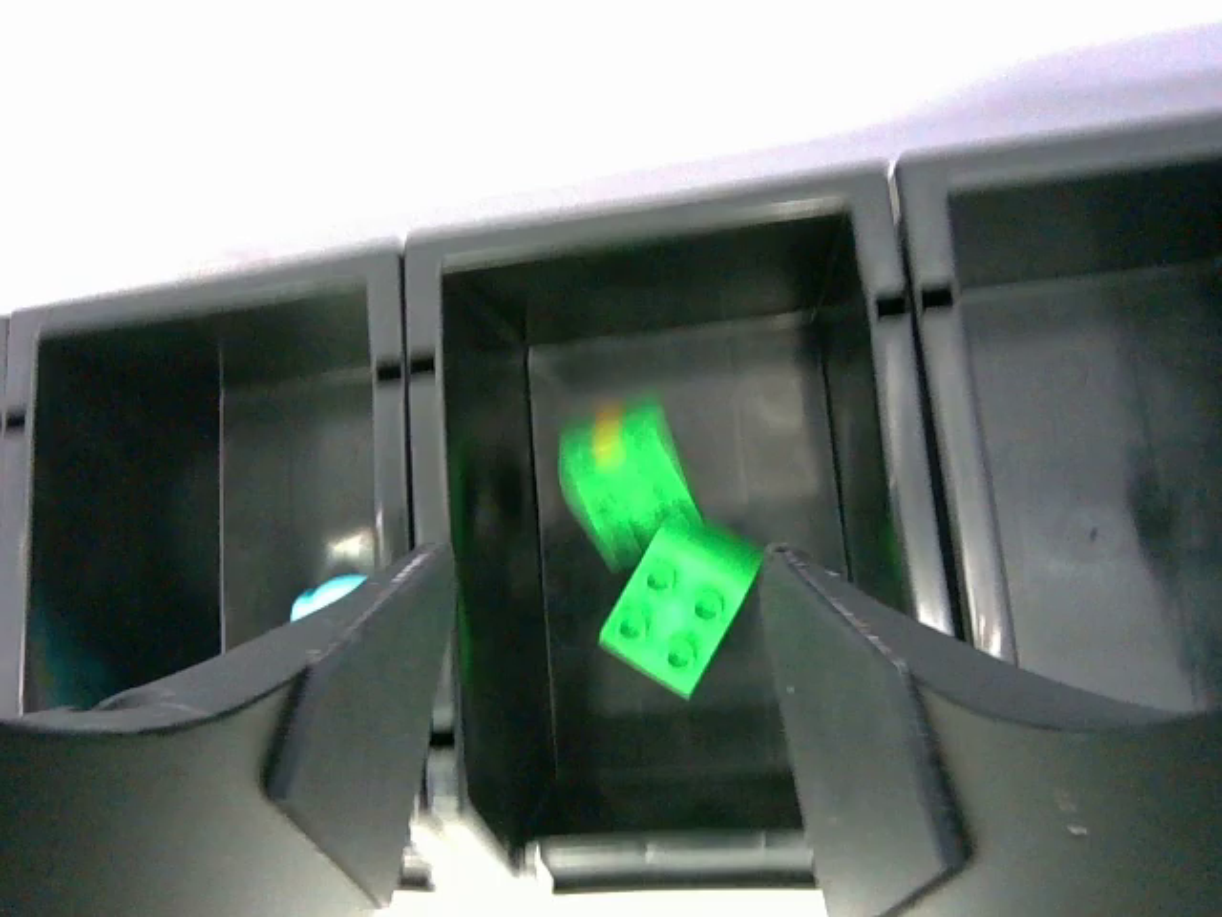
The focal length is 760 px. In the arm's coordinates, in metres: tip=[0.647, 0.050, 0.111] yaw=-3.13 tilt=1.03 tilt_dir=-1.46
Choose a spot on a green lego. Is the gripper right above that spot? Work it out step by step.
Green lego: at (680, 606)
Where the gripper would land: (651, 566)
Error right in the image ≈ 0.009 m
Error up in the image ≈ -0.012 m
Image right, in the arm's axes = (cos(yaw), sin(yaw)) = (cos(-3.13), sin(-3.13)) = (-1.000, -0.012)
Image up, in the arm's axes = (-sin(yaw), cos(yaw)) = (0.012, -1.000)
Move = error right × image right + error up × image up = 0.009 × (-1.000, -0.012) + (-0.012) × (0.012, -1.000) = (-0.009, 0.012) m
Target = tip + move = (0.647, 0.050) + (-0.009, 0.012) = (0.638, 0.062) m
Length of the move = √((-0.009)² + 0.012²) = 0.015 m
Lined up (within 0.02 m)? 0.015 < 0.02, so yes
